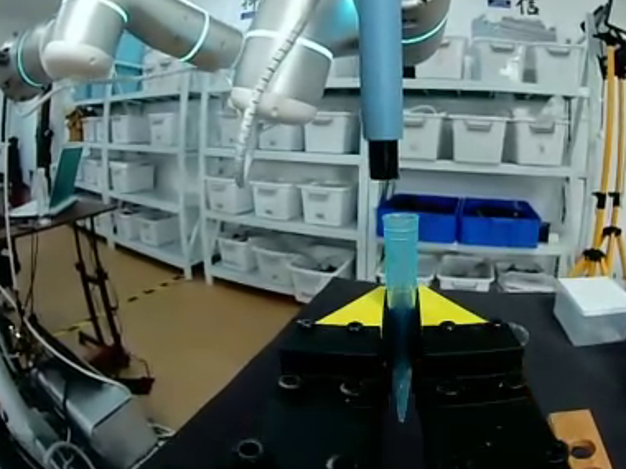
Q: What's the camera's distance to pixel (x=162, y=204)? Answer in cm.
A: approx. 252.7 cm
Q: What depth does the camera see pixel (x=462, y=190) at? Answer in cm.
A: approx. 210.8 cm
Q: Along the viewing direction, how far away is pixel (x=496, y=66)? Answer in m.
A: approx. 1.412 m
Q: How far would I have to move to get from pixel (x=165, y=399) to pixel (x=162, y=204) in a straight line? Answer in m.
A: approx. 1.607 m
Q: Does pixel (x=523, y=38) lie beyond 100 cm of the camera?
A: yes
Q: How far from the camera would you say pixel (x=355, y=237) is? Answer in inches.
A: approx. 76.5 in
